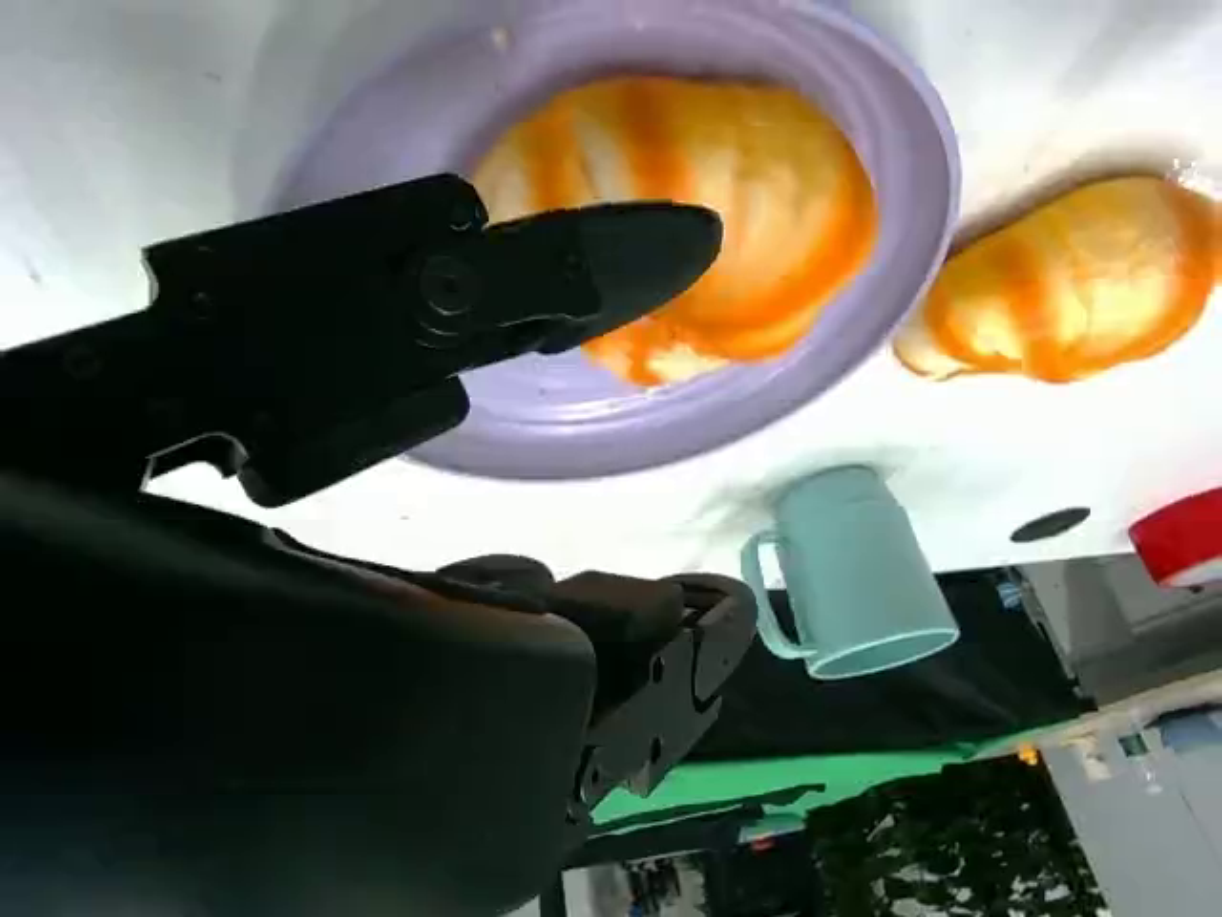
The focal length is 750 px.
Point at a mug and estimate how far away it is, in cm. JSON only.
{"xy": [867, 602], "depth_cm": 36.7}
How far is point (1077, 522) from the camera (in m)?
0.56
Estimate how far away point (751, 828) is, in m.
1.26
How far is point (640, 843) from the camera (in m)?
1.12
